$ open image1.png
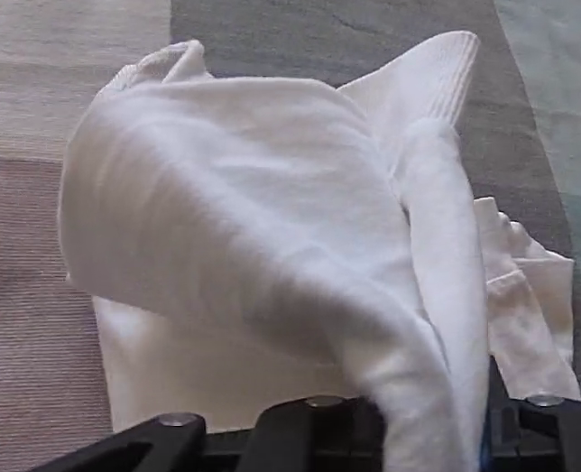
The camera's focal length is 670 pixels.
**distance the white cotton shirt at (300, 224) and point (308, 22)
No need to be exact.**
28 centimetres

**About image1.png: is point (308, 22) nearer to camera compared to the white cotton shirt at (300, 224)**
no

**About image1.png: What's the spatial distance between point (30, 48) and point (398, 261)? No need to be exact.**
24 centimetres

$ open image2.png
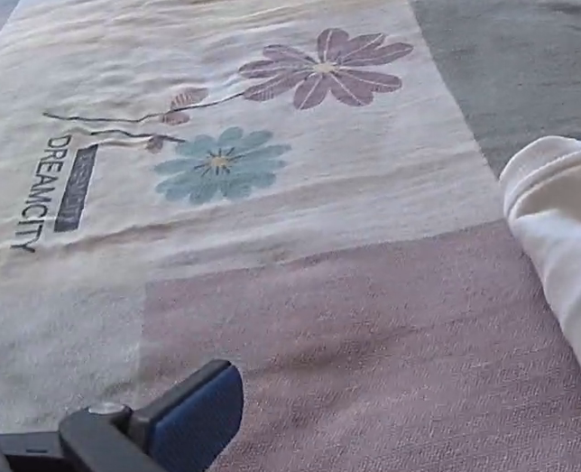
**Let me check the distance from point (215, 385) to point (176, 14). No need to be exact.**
43 centimetres

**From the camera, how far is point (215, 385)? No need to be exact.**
14 centimetres

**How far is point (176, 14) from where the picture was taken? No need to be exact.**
51 centimetres

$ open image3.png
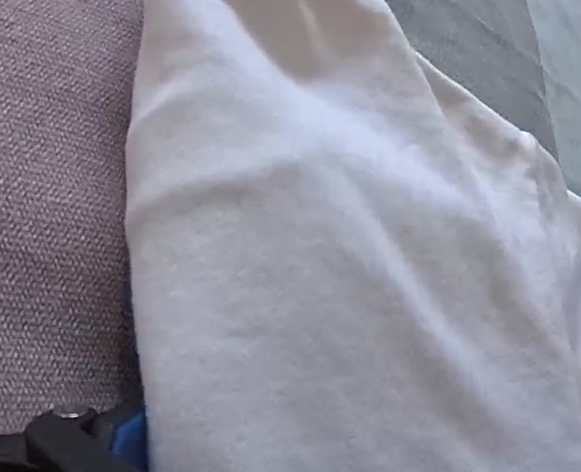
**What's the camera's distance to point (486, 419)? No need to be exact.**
17 centimetres

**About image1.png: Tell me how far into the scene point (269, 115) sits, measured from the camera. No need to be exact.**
13 centimetres

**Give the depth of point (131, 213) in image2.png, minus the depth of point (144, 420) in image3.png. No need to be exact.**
22 centimetres

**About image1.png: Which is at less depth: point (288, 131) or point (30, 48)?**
point (288, 131)

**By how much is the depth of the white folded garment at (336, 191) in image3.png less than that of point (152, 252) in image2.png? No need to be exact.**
17 centimetres

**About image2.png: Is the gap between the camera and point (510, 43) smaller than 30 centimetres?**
no

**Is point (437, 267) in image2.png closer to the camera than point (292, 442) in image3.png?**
no

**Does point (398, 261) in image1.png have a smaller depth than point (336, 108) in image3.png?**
yes

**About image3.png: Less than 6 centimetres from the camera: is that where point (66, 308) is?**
no

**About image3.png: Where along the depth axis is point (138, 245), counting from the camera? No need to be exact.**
13 centimetres

